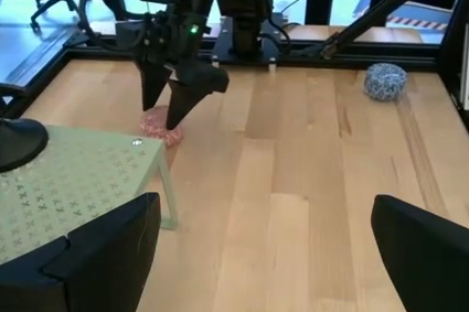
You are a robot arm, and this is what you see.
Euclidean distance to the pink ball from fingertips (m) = 0.433
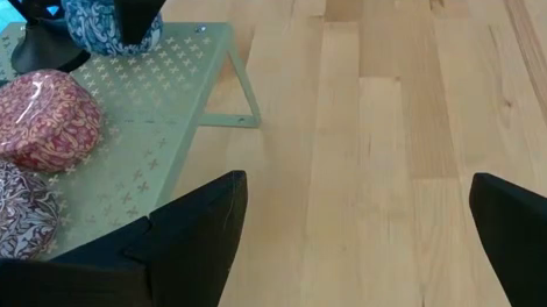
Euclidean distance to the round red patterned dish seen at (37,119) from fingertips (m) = 0.206
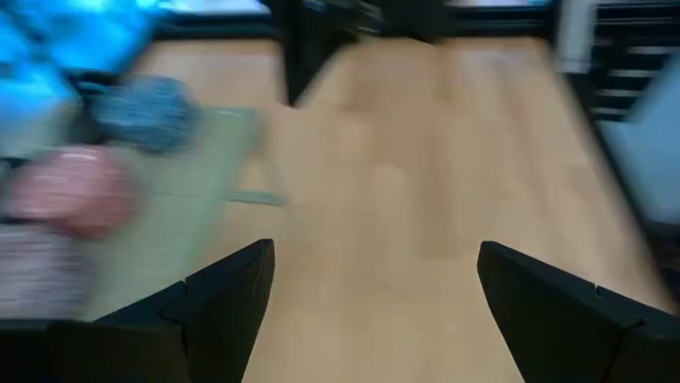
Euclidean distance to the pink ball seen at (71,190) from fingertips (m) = 0.210
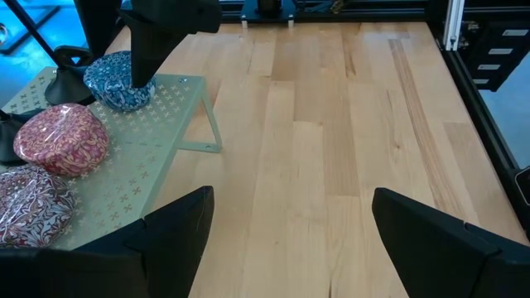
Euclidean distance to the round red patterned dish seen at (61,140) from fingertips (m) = 0.205
